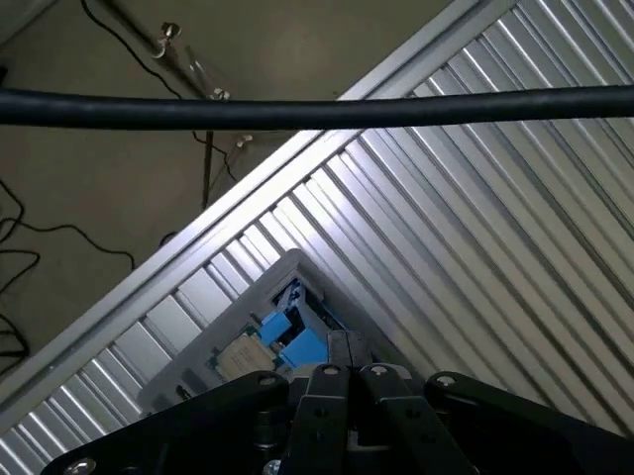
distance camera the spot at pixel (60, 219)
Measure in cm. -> Looks like 121.6 cm.
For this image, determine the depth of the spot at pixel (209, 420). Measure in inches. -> Maybe 3.5 in.
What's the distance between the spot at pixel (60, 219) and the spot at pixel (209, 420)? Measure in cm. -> The distance is about 137.6 cm.
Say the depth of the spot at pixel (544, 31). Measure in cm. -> Close to 35.2 cm.
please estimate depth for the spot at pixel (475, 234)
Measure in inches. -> The depth is 14.0 in.
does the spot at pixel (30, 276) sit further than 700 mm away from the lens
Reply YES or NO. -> YES
